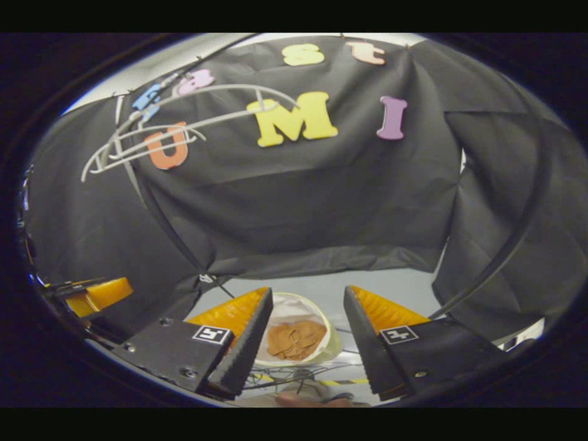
From the lens, the point at column 231, row 327 is about 94 mm away.
Of the point at column 149, row 235 and the point at column 236, row 329, the camera is closer to the point at column 236, row 329.
In camera coordinates, the point at column 150, row 216 has a depth of 780 mm.
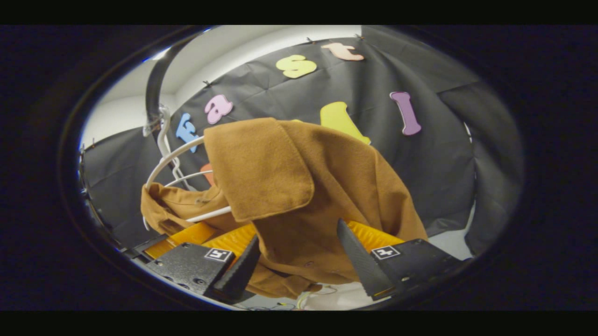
From the lens, the point at column 338, row 105 is about 674 mm away.
Of the point at column 287, row 113 and the point at column 404, row 257, the camera is closer to the point at column 404, row 257.
In camera coordinates, the point at column 386, row 157 has a depth of 726 mm.
